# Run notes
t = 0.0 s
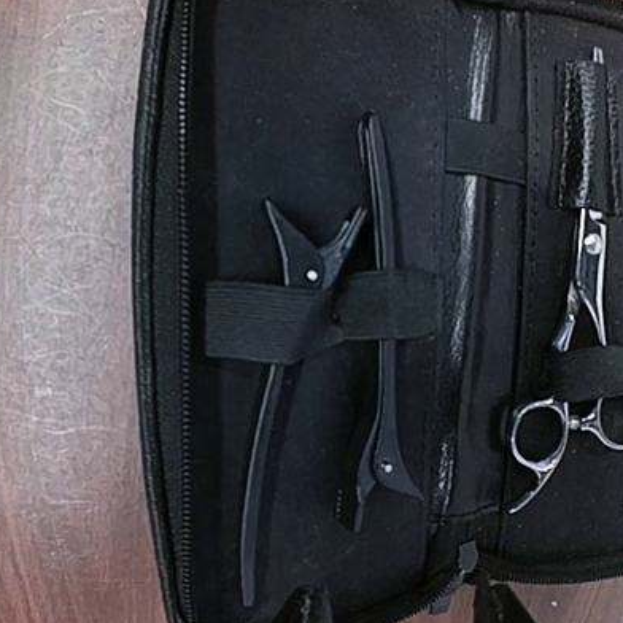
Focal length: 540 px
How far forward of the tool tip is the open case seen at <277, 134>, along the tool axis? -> about 7.6 centimeters
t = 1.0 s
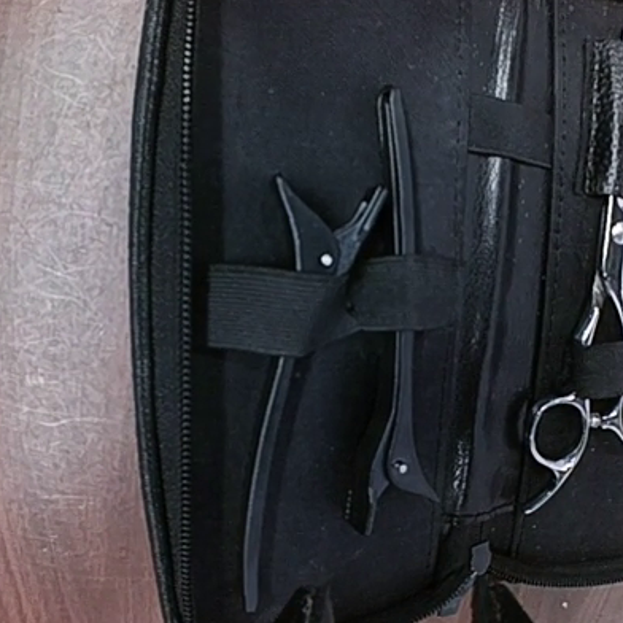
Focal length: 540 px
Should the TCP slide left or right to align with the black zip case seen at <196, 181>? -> left
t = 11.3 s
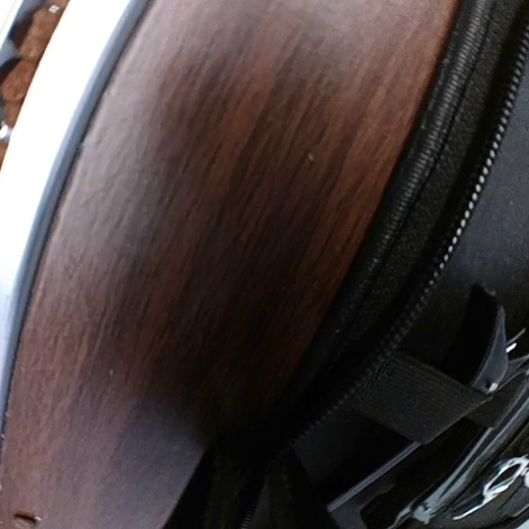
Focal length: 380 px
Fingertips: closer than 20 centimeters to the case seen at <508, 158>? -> yes
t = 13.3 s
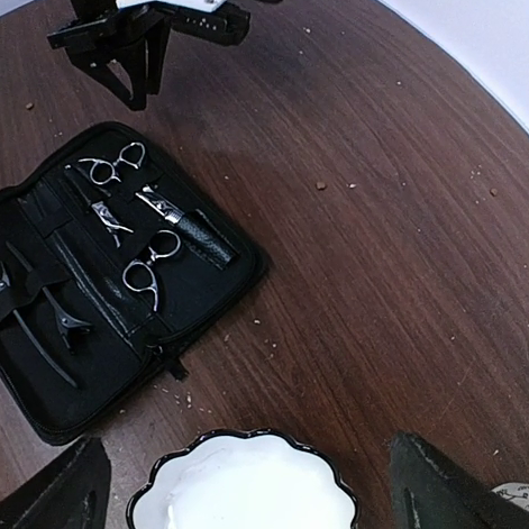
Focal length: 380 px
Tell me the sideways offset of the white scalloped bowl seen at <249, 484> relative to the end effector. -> 0.2 centimeters to the right
